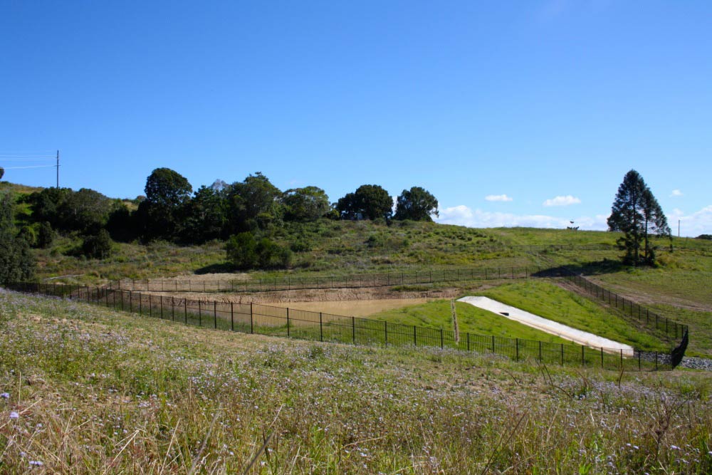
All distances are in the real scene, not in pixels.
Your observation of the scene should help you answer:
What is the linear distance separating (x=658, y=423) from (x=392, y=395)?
18.2ft

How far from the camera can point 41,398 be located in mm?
4355

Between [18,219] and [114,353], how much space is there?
8386 cm

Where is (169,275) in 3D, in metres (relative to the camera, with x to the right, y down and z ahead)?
(-23.67, 4.80, 59.38)

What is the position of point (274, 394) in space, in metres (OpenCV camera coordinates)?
(-1.24, 2.40, 7.11)

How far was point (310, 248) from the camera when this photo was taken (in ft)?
259

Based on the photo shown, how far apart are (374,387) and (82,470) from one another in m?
7.96

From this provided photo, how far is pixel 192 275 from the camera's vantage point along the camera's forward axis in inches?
2387

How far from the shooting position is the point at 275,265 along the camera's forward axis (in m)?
66.4

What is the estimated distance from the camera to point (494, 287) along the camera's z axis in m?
53.9

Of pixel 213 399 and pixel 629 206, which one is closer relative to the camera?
pixel 213 399

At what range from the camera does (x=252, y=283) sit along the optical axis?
2083 inches

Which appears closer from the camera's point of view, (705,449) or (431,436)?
(705,449)

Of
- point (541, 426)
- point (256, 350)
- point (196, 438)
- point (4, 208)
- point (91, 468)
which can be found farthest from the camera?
point (4, 208)

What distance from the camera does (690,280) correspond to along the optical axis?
62125 millimetres

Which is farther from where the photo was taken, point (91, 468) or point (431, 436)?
point (431, 436)

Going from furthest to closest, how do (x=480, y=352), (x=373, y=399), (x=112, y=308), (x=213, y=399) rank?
(x=112, y=308) > (x=480, y=352) > (x=373, y=399) > (x=213, y=399)

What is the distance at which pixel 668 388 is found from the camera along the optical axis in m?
15.5

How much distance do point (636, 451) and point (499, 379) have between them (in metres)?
13.1

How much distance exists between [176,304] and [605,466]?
1330 inches

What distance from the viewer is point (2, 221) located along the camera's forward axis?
49.8 metres

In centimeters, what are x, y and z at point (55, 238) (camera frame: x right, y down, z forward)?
(-4703, 22, 7319)

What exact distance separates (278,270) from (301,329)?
3671 centimetres
